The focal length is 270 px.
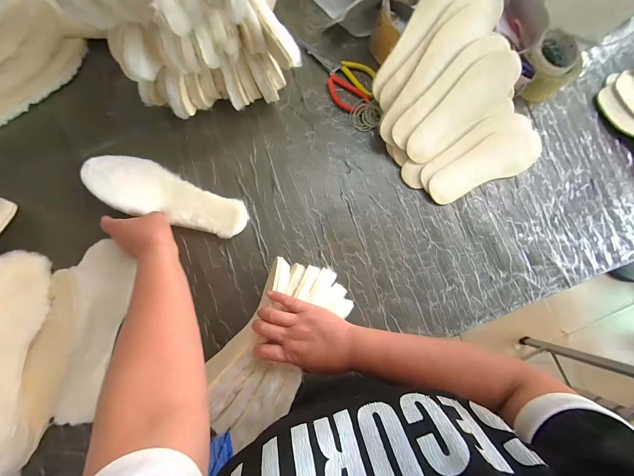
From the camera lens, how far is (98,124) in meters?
0.49

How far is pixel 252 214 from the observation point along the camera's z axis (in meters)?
0.50

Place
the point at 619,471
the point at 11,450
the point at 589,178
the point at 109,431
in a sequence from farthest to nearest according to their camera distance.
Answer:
the point at 589,178 > the point at 11,450 > the point at 109,431 > the point at 619,471

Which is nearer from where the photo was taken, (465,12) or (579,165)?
(465,12)

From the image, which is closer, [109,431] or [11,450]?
[109,431]

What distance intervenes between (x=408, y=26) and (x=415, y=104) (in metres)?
0.12

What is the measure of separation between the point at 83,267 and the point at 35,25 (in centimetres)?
39.8

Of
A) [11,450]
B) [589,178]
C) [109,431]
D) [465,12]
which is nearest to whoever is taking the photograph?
[109,431]

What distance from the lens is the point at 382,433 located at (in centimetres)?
22.9

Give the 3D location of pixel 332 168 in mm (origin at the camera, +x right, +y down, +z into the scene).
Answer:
(30, -136, 527)

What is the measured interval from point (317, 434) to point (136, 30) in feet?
1.71

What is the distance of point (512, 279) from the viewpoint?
52.3 cm

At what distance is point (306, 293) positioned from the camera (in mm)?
404

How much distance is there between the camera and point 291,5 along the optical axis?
56.2cm

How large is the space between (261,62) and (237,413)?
21.82 inches

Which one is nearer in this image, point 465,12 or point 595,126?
point 465,12

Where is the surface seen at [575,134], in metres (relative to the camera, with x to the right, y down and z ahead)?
(0.553, -0.221, 0.576)

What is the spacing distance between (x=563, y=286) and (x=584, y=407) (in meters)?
0.38

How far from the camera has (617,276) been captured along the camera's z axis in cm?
140.9

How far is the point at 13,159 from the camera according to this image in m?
0.46

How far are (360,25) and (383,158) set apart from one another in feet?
0.97

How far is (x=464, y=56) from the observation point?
47.9cm

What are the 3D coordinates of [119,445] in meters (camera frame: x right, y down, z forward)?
(-0.170, 0.178, 0.231)
